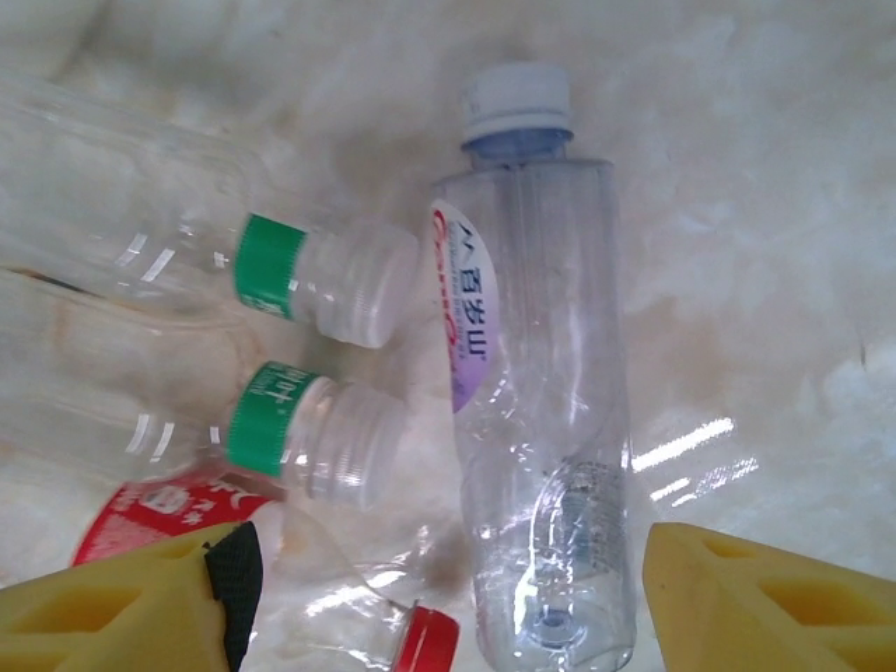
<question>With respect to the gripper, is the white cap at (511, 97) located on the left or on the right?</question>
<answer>right</answer>
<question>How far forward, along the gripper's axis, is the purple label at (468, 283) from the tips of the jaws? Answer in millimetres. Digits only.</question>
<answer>72</answer>
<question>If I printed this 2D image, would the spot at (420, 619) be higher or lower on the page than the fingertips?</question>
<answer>lower</answer>
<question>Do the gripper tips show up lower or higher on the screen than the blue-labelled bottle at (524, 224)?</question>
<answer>lower</answer>
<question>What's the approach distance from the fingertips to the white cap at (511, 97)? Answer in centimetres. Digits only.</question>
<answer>9.5</answer>
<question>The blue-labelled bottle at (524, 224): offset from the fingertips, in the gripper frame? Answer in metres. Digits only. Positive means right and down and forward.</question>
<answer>(0.019, -0.038, 0.073)</answer>
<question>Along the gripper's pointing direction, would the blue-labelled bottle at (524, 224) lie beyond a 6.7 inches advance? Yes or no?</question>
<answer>no</answer>
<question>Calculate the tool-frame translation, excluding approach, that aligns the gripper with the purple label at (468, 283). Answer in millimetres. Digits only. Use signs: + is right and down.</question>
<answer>(5, -22)</answer>
